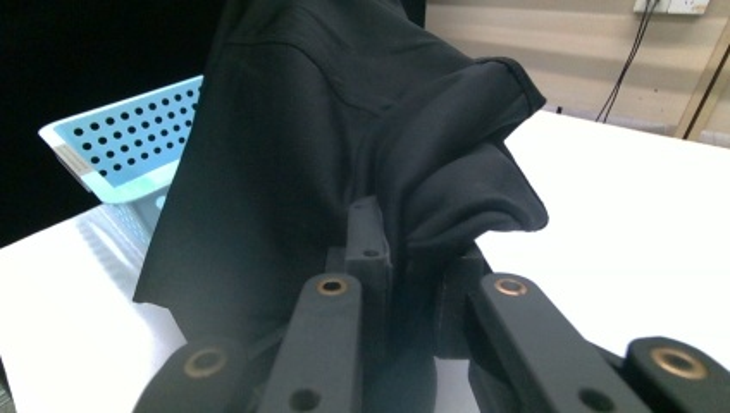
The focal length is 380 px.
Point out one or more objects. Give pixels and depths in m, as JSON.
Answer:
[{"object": "basket", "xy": [129, 140], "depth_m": 0.395}, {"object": "cloth", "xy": [345, 112], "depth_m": 0.157}]

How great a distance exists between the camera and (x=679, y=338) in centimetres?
22.3

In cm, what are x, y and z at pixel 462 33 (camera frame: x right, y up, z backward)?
(39.5, 69.7, -150.4)

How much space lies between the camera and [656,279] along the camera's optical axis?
0.844 ft

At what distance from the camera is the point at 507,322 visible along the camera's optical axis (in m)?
0.060

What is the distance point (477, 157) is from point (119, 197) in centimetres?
24.2

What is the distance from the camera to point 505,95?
4.16 inches

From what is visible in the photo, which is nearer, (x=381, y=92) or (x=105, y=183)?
(x=381, y=92)

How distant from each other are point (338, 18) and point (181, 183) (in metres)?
0.104

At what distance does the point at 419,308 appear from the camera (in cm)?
9.0

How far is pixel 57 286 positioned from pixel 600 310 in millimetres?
406

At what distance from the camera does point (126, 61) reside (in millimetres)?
845

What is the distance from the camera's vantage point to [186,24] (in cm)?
89.5

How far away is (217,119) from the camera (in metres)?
0.171

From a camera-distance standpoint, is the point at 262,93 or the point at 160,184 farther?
the point at 160,184

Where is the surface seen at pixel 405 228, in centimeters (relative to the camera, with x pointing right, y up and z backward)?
(1.0, -0.5, -9.3)

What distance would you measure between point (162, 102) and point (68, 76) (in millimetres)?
566

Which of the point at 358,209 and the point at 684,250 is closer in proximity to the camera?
the point at 358,209
